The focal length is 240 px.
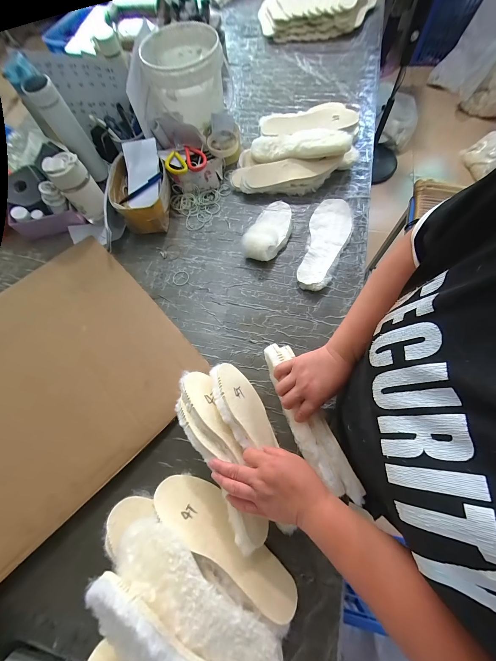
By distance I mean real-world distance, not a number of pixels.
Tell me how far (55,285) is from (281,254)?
0.564 meters

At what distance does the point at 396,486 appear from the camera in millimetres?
204

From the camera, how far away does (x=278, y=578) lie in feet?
1.202

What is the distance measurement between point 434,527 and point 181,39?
103.4cm

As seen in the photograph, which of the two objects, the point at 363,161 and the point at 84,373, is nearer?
the point at 84,373

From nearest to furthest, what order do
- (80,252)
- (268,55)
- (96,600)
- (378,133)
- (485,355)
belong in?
(485,355)
(96,600)
(80,252)
(268,55)
(378,133)

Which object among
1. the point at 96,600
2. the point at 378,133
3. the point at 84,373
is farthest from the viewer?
the point at 378,133

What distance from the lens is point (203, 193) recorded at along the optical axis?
67.7 cm

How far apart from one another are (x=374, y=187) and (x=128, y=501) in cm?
206.6

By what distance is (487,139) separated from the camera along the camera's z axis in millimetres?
1505

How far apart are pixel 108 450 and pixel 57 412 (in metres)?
0.132

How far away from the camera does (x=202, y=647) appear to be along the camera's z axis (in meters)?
0.302

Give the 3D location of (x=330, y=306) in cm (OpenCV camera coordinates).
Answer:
(18.6, -5.5, 54.3)

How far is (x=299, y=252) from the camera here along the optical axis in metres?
0.602

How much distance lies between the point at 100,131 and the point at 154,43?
0.811ft

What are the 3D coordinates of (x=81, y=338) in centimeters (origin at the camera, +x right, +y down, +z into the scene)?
(-37.7, 1.8, 54.5)

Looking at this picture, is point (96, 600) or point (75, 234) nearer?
point (96, 600)

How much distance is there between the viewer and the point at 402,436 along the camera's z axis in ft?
0.686

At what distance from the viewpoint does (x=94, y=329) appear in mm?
556

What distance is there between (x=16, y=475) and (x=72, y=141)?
757 millimetres

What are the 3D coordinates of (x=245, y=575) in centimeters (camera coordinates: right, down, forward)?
(-0.3, 36.1, 35.5)

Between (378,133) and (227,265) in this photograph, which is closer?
(227,265)

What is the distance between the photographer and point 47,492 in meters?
0.423
